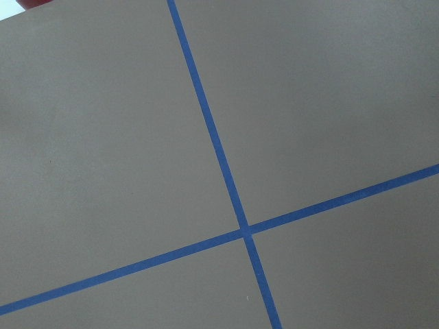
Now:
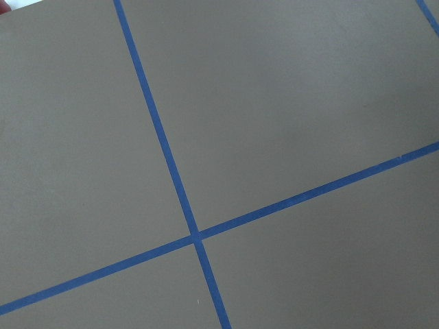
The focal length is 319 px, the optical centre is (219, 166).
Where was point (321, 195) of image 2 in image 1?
[382, 192]
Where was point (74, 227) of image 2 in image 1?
[122, 215]
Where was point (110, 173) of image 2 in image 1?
[159, 163]
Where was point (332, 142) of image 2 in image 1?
[395, 135]
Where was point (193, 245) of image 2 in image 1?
[242, 239]
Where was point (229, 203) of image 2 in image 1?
[281, 197]
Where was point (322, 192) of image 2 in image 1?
[383, 189]
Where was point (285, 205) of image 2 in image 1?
[342, 202]
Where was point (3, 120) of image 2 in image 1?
[54, 107]
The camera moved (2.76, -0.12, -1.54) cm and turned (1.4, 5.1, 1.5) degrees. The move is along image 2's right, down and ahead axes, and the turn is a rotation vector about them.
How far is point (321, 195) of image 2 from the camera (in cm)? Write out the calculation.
Match in image 1: (382, 192)
Lens distortion: small
Without the rotation = (382, 192) rotated by (-1.4, -5.1, -1.5) degrees = (349, 195)
Parallax in x = 349 - 321 = 28 px
Pixels from centre = 349 - 219 = 130 px
Depth = (focal length · move right - pixels from centre · move ahead) / parallax = (319 · 2.76 - 130 · (-1.54)) / 28 = (880.44 - (-200.2)) / 28 = 1080.64 / 28 = 38.6 cm
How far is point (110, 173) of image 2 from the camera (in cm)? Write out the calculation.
Match in image 1: (159, 163)
Lens distortion: small
Without the rotation = (159, 163) rotated by (-1.4, -5.1, -1.5) degrees = (129, 173)
Parallax in x = 129 - 110 = 19 px
Pixels from centre = 129 - 219 = -90 px
Depth = (focal length · move right - pixels from centre · move ahead) / parallax = (319 · 2.76 - (-90) · (-1.54)) / 19 = (880.44 - 138.6) / 19 = 741.84 / 19 = 39.0 cm
